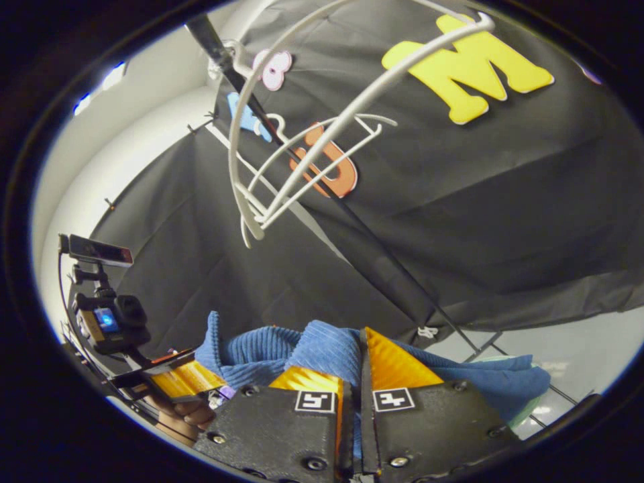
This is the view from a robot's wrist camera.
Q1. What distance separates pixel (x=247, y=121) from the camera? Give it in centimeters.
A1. About 79.7 cm.

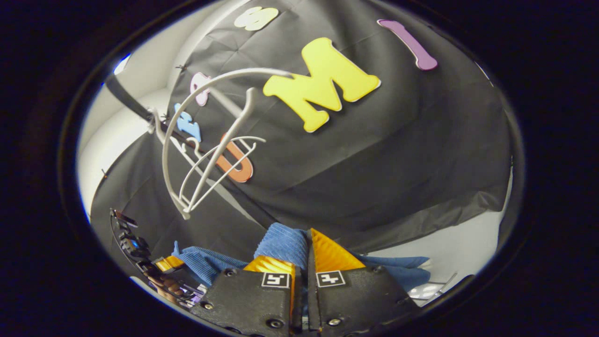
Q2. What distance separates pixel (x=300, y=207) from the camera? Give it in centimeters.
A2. About 84.6 cm.

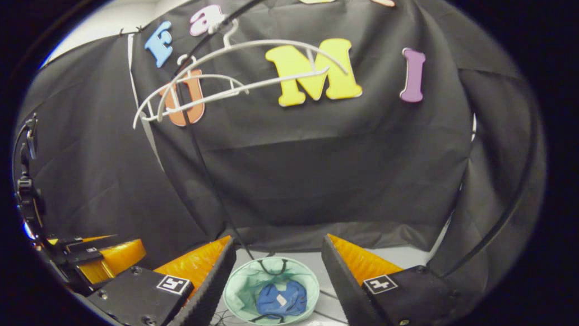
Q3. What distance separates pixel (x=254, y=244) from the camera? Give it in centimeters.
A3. About 120.6 cm.

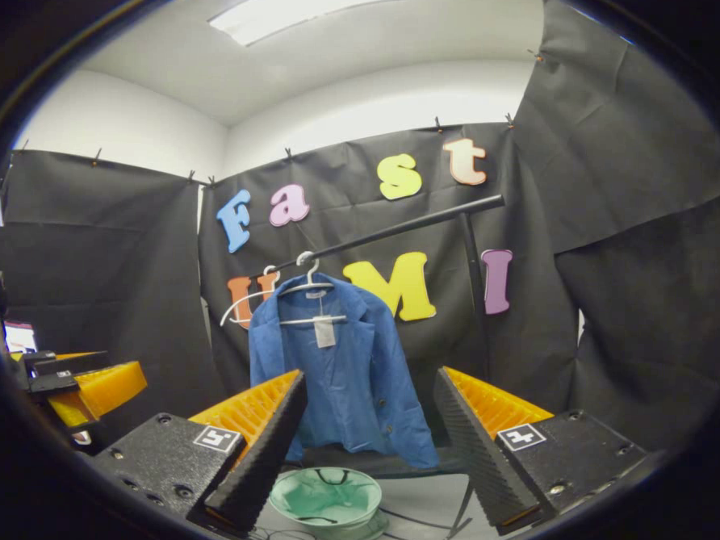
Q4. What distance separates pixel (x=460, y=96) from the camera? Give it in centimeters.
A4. About 151.4 cm.

